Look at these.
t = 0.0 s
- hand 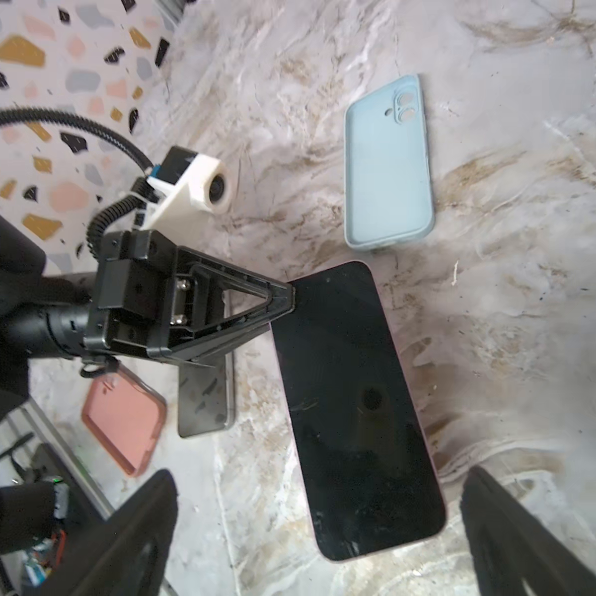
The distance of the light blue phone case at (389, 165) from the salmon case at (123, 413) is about 38.2 centimetres.
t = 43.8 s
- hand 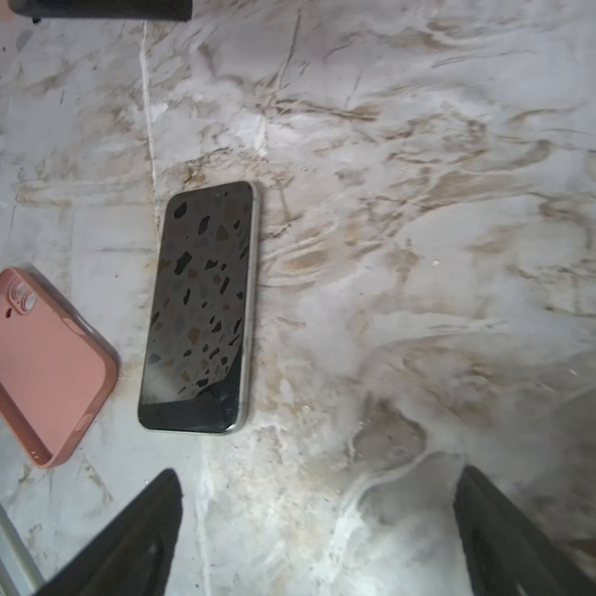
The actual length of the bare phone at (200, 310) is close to 14.4 centimetres.
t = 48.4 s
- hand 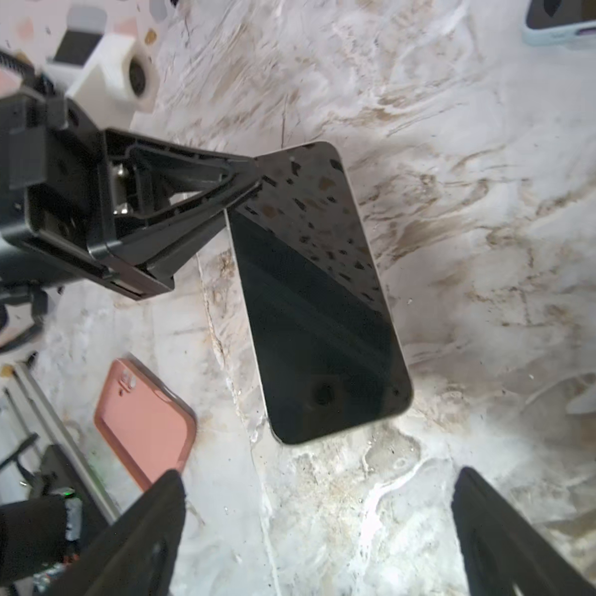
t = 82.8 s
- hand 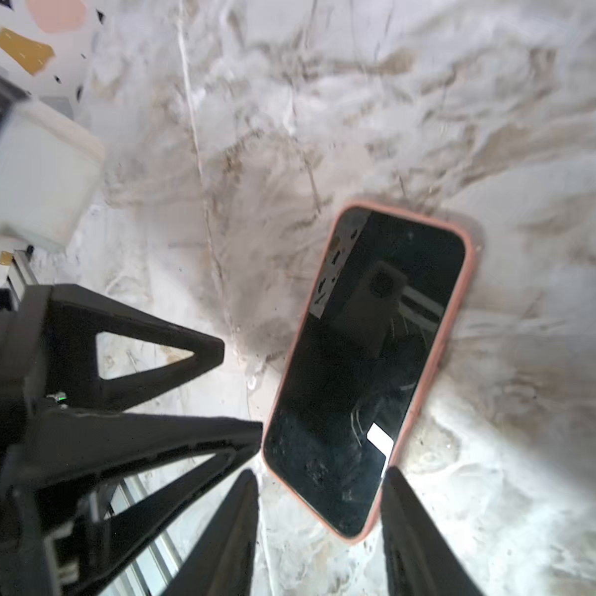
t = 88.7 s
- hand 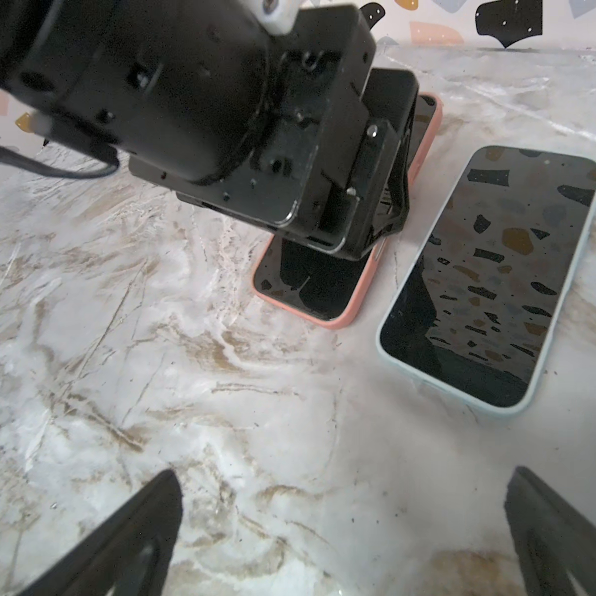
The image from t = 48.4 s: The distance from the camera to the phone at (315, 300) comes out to 16.3 centimetres.
